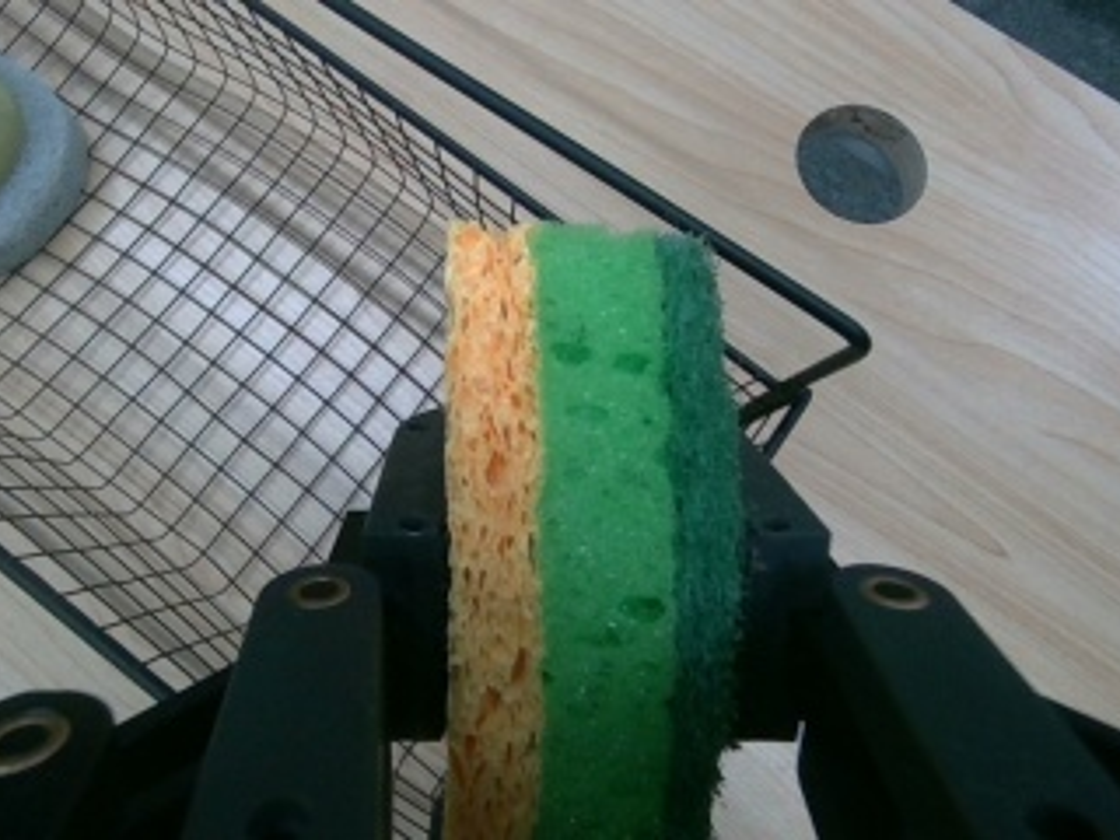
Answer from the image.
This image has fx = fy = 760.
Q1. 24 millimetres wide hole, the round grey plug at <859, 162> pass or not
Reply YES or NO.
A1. NO.

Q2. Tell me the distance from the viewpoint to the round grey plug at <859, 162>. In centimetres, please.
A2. Somewhere near 29.9 centimetres.

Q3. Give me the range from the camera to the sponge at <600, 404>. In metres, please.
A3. I'd say 0.073 metres.

